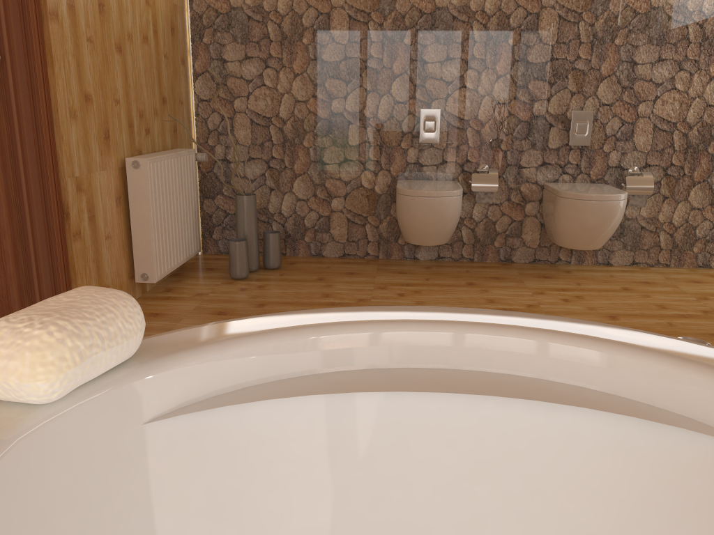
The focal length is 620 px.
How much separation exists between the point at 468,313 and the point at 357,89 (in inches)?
123

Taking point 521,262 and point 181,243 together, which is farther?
point 521,262

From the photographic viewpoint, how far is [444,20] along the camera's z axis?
354 centimetres

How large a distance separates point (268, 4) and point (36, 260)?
2045mm

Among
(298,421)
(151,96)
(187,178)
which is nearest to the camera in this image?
(298,421)

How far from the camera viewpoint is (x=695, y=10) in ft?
11.2

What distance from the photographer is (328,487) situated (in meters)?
0.74

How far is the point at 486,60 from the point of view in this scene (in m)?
3.58

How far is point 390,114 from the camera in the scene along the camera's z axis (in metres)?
3.70

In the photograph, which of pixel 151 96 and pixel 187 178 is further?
pixel 187 178

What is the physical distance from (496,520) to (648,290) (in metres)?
2.94

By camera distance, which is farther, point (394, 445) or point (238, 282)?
point (238, 282)

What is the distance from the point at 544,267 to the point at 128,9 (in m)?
2.69

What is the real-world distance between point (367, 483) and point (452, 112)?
10.5 ft

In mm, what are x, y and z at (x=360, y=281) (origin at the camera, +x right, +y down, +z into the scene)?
(17, 76, 3446)

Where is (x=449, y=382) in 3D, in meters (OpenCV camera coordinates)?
(0.11, 0.13, 0.70)

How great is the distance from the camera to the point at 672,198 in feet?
12.1

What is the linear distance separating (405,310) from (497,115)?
123 inches

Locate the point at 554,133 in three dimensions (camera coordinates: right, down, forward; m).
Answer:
(1.17, -0.79, 3.65)

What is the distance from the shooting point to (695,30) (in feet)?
11.3

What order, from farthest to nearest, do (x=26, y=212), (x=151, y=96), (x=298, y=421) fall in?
(x=151, y=96)
(x=26, y=212)
(x=298, y=421)

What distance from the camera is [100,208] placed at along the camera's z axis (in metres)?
2.69

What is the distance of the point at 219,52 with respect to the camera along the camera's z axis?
12.1 ft
